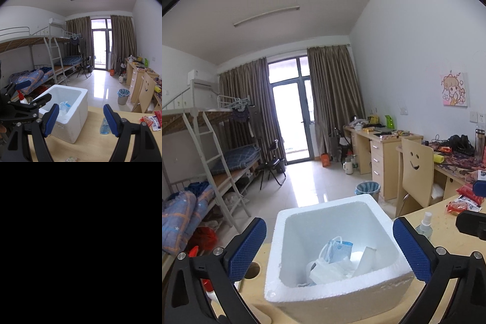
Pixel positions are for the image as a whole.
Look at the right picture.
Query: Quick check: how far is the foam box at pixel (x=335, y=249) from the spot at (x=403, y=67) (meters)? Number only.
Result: 2.12
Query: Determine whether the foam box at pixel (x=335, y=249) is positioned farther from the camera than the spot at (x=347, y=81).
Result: no
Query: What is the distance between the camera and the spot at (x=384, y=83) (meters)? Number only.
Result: 2.12
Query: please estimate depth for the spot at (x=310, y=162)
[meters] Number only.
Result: 3.63
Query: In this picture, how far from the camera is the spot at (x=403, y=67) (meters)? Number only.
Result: 1.51
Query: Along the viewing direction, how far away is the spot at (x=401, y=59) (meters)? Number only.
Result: 1.47
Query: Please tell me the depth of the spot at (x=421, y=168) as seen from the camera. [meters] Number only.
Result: 0.82
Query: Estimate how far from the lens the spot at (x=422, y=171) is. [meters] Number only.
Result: 0.82
